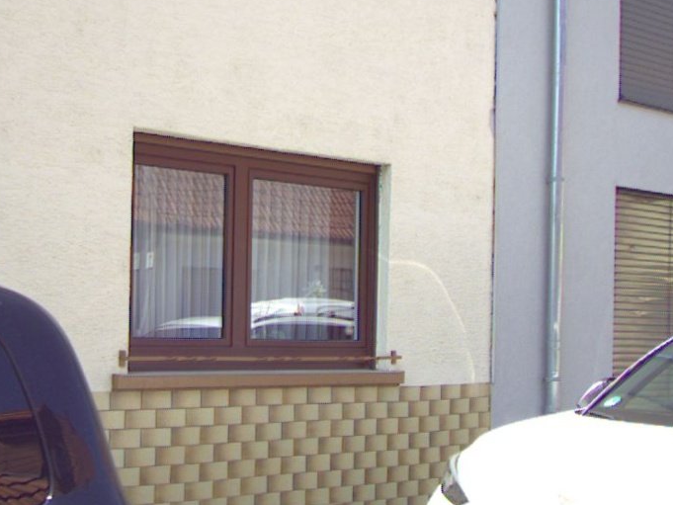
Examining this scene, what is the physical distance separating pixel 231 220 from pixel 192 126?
2.20ft

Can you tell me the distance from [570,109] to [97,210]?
4.25m

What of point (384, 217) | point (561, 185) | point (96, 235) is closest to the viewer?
point (96, 235)

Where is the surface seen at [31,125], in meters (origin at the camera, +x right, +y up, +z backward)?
(-1.54, 0.64, -4.82)

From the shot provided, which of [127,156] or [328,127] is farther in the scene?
[328,127]

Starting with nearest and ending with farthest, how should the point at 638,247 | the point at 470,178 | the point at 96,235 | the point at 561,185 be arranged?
1. the point at 96,235
2. the point at 470,178
3. the point at 561,185
4. the point at 638,247

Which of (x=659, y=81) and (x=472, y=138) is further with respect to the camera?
(x=659, y=81)

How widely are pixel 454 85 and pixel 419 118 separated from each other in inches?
16.3

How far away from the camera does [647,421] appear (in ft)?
15.0

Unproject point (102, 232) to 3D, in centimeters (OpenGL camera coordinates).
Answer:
(-124, 11, -512)

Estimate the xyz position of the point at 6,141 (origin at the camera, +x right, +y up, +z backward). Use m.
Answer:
(-1.65, 0.55, -4.73)

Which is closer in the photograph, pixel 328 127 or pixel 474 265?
pixel 328 127

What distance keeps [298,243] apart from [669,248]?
3729 mm

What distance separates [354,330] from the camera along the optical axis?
6.59m

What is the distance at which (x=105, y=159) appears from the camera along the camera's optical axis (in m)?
5.14

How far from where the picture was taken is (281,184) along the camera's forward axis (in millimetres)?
6737

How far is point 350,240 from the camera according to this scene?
670 cm

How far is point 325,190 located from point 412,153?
2.13 ft

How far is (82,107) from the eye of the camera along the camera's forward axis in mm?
5051

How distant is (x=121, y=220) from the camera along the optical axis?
17.1 feet

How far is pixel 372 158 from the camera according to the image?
6652 millimetres

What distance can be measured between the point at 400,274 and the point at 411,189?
544 mm

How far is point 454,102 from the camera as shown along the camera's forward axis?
280 inches
